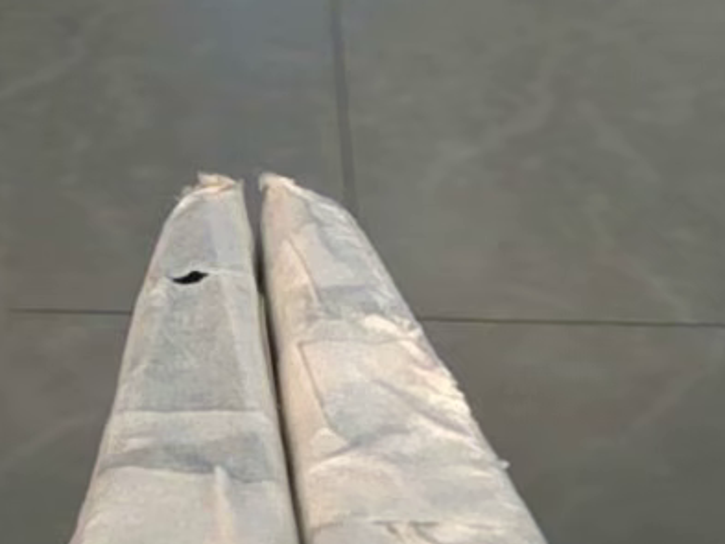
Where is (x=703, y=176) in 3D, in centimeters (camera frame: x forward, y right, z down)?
(127.4, 32.9, -9.5)

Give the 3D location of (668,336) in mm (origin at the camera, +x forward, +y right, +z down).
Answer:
(1110, 258, 56)

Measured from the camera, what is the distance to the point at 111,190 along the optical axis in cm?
118.5

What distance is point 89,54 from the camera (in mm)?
1347

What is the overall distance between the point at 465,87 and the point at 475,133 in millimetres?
83

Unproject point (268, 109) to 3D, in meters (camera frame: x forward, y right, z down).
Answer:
(1.302, -0.105, -0.174)

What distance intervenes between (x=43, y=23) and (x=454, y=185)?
20.99 inches

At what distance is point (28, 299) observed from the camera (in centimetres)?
106.4

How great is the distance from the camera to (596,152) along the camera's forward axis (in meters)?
1.29

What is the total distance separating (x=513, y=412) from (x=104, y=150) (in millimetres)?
499

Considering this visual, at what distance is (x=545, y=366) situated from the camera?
1.07m

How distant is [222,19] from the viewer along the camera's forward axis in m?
1.42

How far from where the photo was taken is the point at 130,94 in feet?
4.27

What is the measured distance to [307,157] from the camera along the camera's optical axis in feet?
4.02

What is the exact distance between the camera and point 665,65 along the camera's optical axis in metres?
1.41
